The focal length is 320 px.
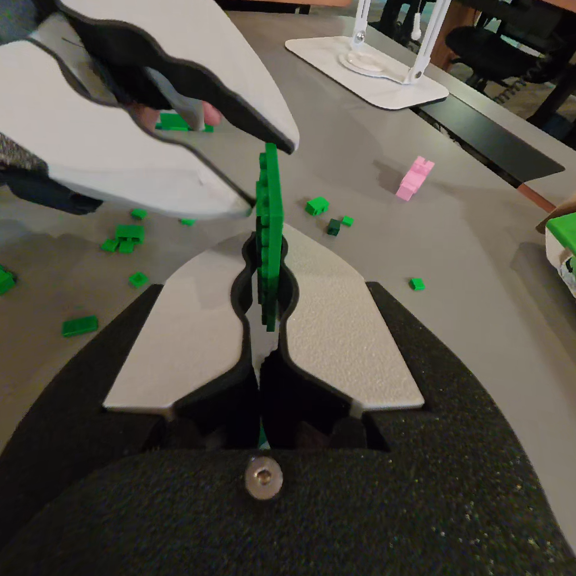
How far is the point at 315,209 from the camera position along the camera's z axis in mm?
253

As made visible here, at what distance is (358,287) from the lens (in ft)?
0.31

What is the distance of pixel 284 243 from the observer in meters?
0.11

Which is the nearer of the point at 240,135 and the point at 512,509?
the point at 512,509

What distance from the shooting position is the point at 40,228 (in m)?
0.20

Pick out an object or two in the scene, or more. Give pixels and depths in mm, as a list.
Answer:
- pink Lego pig [414,179]: 294 mm
- white stand [368,72]: 441 mm
- green Lego plate [269,227]: 84 mm
- grey table [468,306]: 239 mm

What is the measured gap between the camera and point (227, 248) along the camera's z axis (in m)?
0.11

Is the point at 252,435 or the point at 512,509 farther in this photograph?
the point at 252,435

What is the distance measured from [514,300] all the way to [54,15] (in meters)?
0.31

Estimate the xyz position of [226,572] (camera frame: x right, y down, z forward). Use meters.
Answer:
(-0.008, 0.035, 0.045)

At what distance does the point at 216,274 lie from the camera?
98 mm

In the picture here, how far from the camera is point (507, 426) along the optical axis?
6.7cm

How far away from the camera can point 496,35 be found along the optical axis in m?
1.81

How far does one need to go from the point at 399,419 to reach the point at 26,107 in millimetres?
121

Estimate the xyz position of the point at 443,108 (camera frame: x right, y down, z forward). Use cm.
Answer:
(21.4, -25.3, 43.8)

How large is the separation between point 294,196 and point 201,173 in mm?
193

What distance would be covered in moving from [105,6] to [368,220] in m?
0.22
